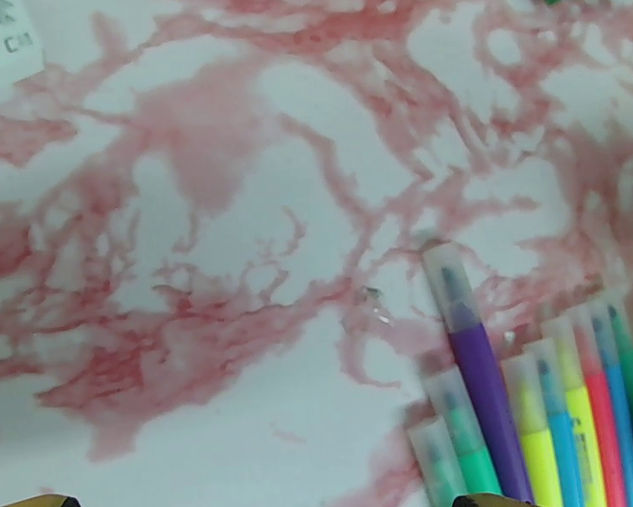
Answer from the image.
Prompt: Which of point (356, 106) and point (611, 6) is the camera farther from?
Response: point (611, 6)

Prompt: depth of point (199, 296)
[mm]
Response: ~203 millimetres

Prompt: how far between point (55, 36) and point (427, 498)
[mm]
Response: ~240 millimetres

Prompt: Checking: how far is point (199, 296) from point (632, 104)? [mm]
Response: ~335 millimetres

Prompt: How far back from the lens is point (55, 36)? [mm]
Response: ~206 millimetres

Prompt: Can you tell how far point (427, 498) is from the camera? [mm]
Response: ~216 millimetres

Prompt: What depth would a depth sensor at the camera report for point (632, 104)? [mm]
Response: ~360 millimetres

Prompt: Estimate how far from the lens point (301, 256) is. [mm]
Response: ~223 millimetres

